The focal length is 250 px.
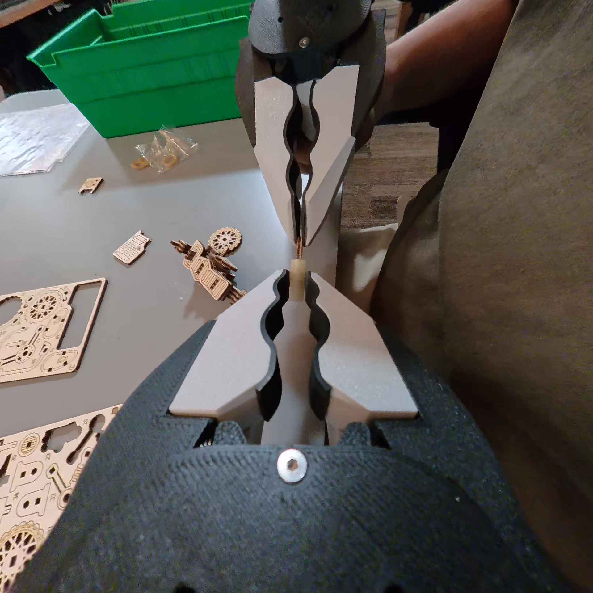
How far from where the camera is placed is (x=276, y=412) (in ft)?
0.54

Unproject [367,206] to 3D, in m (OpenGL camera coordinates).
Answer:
(0.365, 0.464, -1.285)

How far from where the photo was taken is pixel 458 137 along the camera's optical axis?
0.28 metres

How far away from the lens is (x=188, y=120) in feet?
1.24

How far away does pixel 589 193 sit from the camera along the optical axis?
0.281ft

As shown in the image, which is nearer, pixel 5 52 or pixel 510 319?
pixel 510 319

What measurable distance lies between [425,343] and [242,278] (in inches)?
6.11

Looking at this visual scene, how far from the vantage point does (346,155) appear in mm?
140

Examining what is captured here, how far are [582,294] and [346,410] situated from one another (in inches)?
3.37

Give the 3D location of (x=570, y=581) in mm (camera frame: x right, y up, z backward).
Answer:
(96, -99, -87)

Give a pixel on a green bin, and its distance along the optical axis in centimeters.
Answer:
(144,73), 32.1 centimeters

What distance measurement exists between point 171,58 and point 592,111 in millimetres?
409

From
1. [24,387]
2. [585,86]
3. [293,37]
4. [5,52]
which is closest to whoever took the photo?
[585,86]

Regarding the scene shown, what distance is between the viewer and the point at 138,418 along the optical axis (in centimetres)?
6.2

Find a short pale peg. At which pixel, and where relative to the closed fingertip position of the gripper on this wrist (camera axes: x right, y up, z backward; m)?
[297, 278], offset (0.000, -0.004, 0.007)

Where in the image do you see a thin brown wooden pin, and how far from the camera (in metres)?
[299, 250], 0.149 metres

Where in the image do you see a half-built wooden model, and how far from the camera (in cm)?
(210, 271), 18.0 cm

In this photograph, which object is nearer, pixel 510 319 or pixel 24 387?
pixel 510 319

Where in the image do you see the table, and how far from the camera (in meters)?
(80,224), 0.292 meters

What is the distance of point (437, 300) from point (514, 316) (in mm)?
73

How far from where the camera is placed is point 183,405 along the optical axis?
6.5 cm

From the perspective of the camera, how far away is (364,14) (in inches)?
5.33
